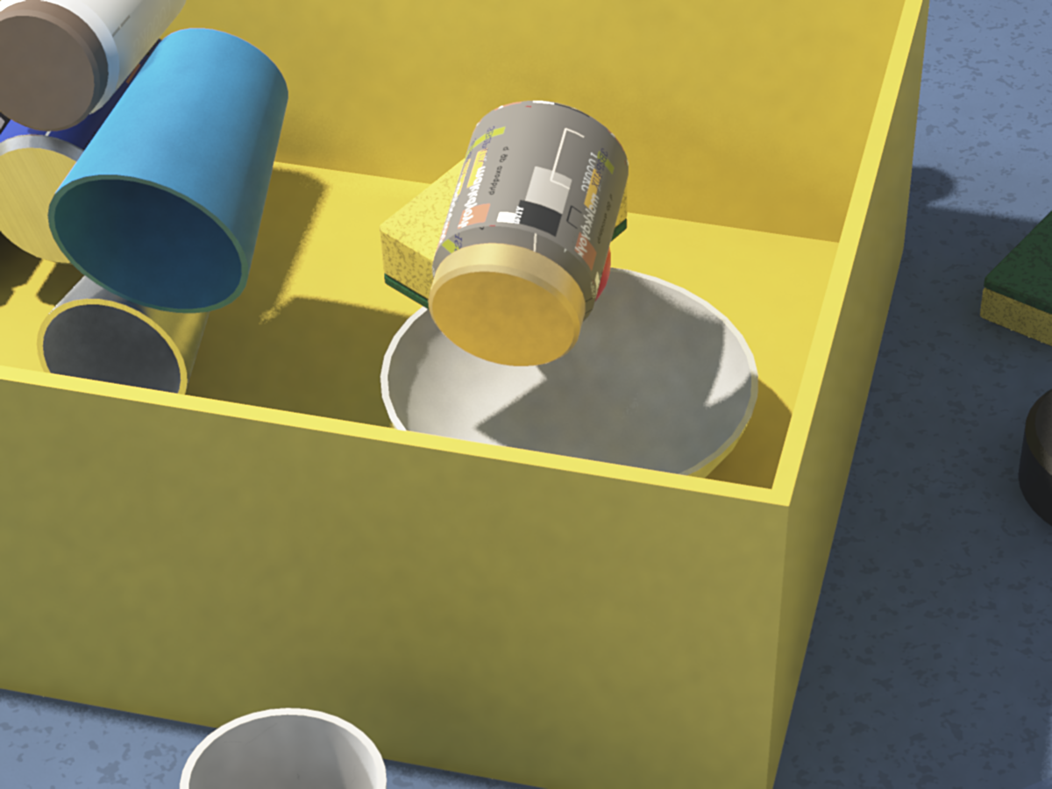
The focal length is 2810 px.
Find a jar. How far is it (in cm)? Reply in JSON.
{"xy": [528, 233], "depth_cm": 112.2}
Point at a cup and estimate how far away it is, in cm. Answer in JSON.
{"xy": [189, 151], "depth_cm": 120.0}
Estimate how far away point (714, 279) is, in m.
1.388
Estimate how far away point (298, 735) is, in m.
1.052
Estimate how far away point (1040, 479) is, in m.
1.240
